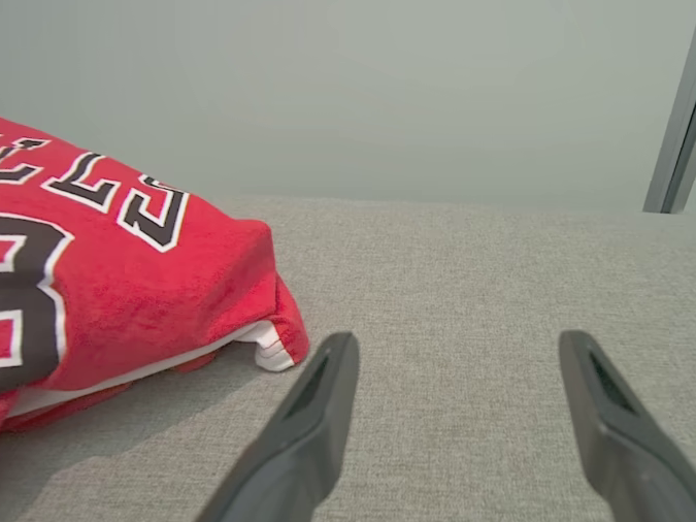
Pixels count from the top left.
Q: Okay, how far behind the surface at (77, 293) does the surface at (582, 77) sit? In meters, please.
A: 0.409 m, approximately.
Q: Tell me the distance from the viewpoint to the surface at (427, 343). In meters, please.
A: 0.252 m or so.
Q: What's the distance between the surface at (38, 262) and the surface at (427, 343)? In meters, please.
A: About 0.158 m apart.
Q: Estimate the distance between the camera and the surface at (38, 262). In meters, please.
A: 0.196 m from the camera.
